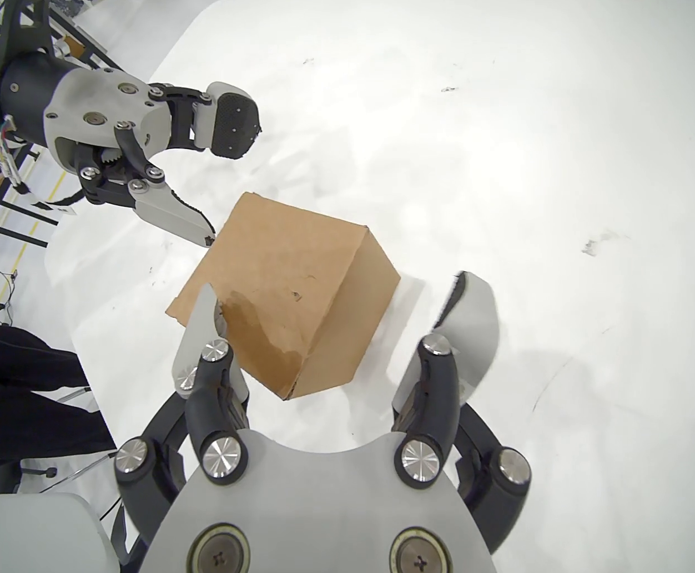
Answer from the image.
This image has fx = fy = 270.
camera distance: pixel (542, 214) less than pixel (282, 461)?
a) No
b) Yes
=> a) No
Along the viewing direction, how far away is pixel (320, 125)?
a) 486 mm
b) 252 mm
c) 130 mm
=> b) 252 mm
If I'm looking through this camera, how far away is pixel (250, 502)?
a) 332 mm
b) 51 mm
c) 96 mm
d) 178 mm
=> b) 51 mm
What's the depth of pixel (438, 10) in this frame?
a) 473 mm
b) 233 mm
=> b) 233 mm
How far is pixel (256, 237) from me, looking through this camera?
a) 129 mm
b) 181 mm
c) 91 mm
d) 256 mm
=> a) 129 mm
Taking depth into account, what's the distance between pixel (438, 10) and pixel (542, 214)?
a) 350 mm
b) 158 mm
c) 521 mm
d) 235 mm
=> d) 235 mm
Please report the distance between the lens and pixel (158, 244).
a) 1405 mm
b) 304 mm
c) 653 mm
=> b) 304 mm
